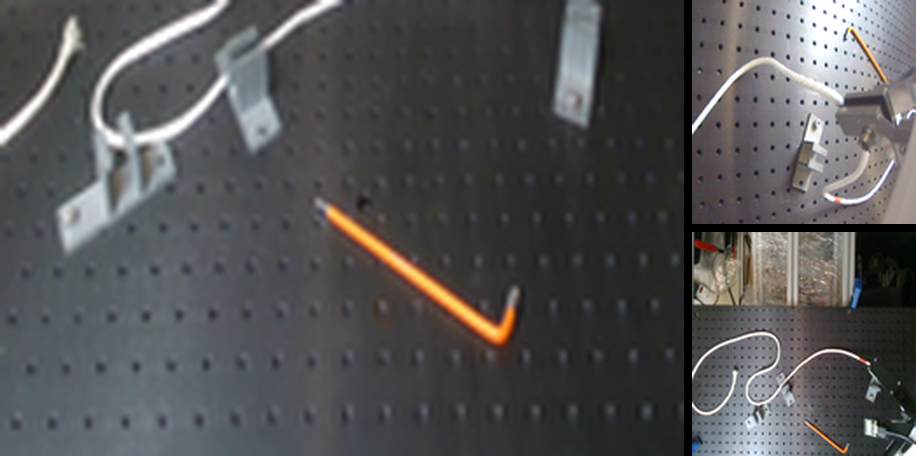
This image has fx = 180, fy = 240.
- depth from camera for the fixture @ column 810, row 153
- ~25.8 centimetres
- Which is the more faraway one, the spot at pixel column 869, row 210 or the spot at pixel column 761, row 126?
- the spot at pixel column 869, row 210
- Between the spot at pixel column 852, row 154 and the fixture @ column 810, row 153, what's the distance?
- ~12.2 centimetres
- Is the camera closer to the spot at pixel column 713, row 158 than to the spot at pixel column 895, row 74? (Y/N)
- Y
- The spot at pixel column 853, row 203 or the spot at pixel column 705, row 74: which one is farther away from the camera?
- the spot at pixel column 853, row 203
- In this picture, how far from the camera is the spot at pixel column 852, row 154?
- ~34.5 centimetres
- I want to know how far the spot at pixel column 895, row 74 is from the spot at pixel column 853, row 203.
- ~28.5 centimetres
